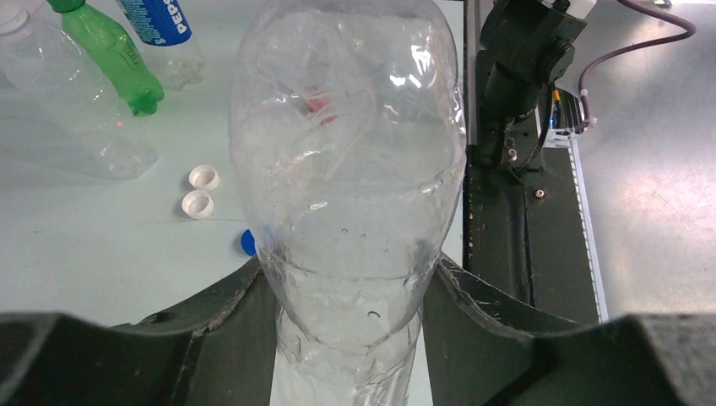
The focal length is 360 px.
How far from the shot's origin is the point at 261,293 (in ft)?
0.33

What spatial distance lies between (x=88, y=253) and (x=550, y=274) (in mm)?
482

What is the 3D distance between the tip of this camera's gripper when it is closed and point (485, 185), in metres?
0.30

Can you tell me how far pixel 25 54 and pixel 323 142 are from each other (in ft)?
1.15

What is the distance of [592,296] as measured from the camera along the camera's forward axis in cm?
34.6

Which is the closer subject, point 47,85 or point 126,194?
point 47,85

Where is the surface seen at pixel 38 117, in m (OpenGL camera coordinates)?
(-0.437, 0.118, -0.488)

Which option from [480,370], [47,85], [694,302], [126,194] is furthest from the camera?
[126,194]

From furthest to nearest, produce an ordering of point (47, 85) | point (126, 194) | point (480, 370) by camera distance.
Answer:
point (126, 194)
point (47, 85)
point (480, 370)

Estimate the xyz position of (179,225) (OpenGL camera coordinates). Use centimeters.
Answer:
(-20.0, -2.4, -39.9)

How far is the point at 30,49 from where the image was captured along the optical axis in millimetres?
288

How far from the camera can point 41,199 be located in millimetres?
422

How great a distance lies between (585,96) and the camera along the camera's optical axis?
0.47 metres

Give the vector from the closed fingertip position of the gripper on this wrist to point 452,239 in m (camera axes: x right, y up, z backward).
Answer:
(0.100, -0.020, -0.234)

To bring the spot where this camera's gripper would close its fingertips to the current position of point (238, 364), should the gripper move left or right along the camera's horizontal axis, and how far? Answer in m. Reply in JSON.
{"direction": "left", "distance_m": 0.025}

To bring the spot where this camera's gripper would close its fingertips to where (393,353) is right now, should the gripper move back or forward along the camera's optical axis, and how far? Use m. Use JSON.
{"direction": "back", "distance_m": 0.044}

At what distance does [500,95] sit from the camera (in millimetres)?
414

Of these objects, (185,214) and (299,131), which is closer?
(299,131)

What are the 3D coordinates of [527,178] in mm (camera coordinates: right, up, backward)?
(190, 28, -411)

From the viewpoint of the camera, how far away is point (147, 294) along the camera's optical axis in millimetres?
362

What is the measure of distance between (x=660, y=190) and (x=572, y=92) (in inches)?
6.39

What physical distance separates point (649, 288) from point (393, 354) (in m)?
0.37

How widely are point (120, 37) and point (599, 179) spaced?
566 millimetres

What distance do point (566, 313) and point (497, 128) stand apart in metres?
0.22

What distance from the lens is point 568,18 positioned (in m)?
0.32

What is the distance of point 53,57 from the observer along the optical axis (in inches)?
11.86
